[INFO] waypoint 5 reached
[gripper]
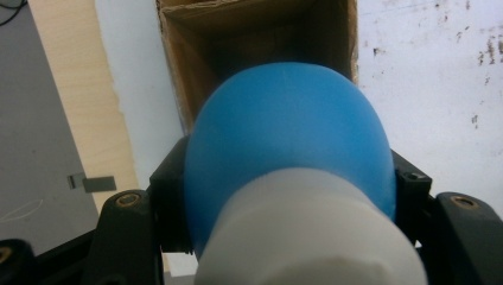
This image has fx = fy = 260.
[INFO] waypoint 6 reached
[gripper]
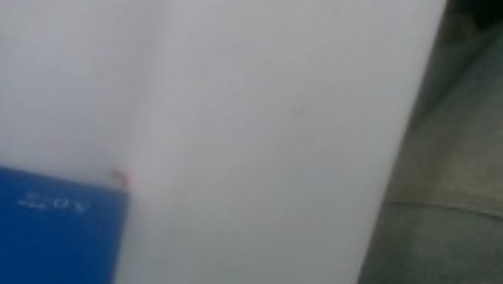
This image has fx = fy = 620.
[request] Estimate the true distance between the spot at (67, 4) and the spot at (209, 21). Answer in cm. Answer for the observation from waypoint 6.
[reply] Approximately 7.2 centimeters
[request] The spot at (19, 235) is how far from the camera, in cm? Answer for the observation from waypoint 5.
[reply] Approximately 111.7 centimeters
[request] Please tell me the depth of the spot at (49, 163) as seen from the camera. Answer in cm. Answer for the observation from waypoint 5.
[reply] Approximately 104.1 centimeters
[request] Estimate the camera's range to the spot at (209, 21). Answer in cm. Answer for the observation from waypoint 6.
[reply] Approximately 31.1 centimeters
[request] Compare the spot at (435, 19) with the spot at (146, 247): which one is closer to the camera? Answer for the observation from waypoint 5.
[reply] The spot at (146, 247)
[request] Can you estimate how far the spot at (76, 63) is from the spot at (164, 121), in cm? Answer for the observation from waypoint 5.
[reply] Approximately 13.1 centimeters
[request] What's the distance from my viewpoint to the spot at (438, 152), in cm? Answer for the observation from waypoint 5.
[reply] Approximately 31.1 centimeters
